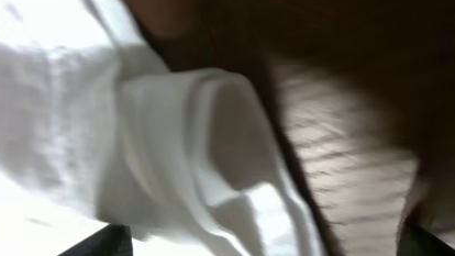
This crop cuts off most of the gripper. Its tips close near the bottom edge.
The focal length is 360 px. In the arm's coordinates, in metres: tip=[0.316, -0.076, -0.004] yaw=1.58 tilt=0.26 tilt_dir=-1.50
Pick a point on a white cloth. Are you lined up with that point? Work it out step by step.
White cloth: pixel (73, 137)
Going straight down, the gripper lands at: (272, 229)
Offset right in the image ~ -0.065 m
Offset up in the image ~ 0.019 m
Image right, in the arm's axes = (cos(yaw), sin(yaw)) = (cos(1.58), sin(1.58)) = (-0.009, 1.000)
Image up, in the arm's axes = (-sin(yaw), cos(yaw)) = (-1.000, -0.009)
Move = offset right * image right + offset up * image up = -0.065 * (-0.009, 1.000) + 0.019 * (-1.000, -0.009) = (-0.018, -0.065) m
Target = tip + move = (0.316, -0.076) + (-0.018, -0.065) = (0.298, -0.141) m
Length of the move = sqrt((-0.018)**2 + (-0.065)**2) = 0.067 m
Lined up (within 0.02 m)? 0.067 >= 0.02, so no
